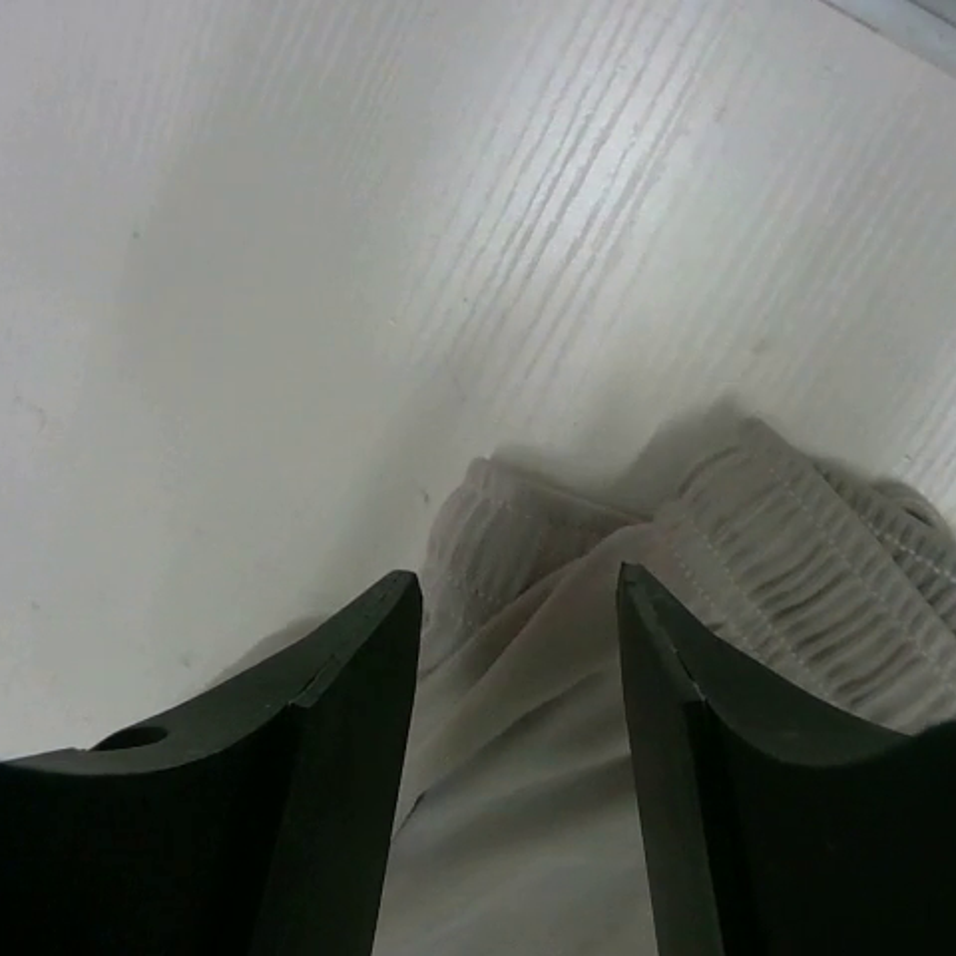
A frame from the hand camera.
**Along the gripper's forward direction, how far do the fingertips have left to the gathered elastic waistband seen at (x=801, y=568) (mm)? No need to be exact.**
The gathered elastic waistband seen at (x=801, y=568) is 12 mm ahead.

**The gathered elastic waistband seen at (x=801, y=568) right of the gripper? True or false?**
true

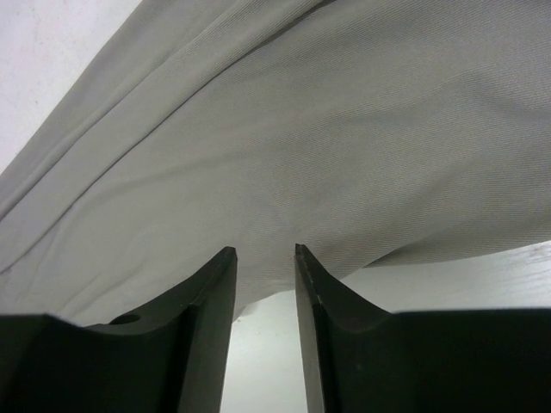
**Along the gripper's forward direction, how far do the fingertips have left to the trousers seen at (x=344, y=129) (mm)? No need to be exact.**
The trousers seen at (x=344, y=129) is 84 mm ahead.

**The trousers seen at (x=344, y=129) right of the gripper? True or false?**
true

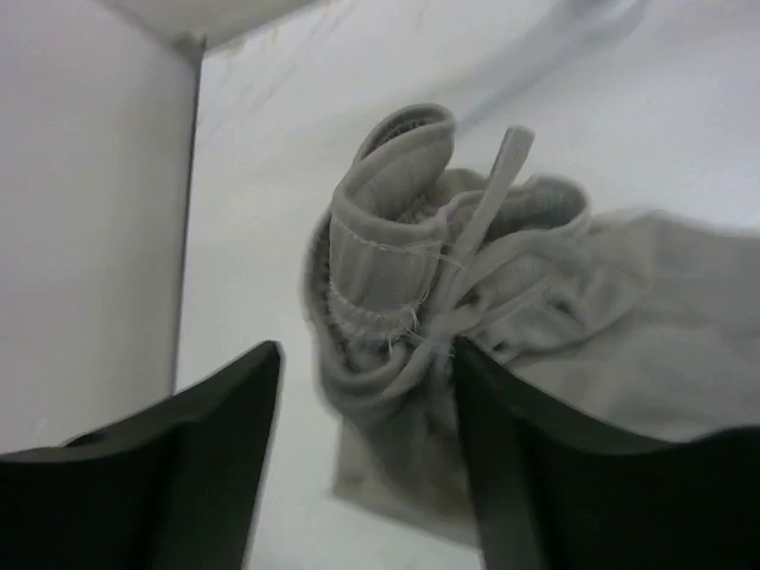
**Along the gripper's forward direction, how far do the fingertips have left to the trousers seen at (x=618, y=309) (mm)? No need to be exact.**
The trousers seen at (x=618, y=309) is 88 mm ahead.

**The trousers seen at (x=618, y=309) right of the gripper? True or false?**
true

